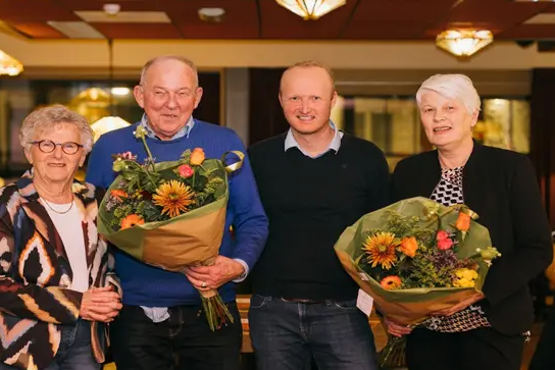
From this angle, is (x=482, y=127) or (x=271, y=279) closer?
(x=271, y=279)

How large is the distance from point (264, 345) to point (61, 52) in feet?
29.7

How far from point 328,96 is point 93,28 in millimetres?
6679

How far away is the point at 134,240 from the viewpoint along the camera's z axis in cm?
254

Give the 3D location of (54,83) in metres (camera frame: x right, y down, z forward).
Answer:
(-2.86, -1.31, 11.64)

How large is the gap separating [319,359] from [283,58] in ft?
28.3

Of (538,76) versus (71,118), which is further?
(538,76)

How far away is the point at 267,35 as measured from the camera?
9737 mm

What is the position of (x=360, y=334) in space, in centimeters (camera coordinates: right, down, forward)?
(28, 50, 301)

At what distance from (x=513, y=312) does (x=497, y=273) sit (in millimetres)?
138

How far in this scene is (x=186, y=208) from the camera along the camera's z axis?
2.56 m

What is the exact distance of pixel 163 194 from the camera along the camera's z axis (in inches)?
99.8

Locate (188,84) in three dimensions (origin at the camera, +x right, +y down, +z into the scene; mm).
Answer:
(-284, -321, 2876)

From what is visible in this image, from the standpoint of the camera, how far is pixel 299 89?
9.74 ft

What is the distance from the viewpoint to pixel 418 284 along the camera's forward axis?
8.55 ft

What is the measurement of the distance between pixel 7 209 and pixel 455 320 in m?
1.42

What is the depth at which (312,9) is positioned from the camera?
6.94 m

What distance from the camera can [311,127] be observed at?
2.97 meters

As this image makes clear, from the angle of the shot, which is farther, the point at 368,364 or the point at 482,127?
the point at 482,127

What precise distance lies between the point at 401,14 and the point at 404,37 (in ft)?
4.46

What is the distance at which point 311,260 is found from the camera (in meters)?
2.97
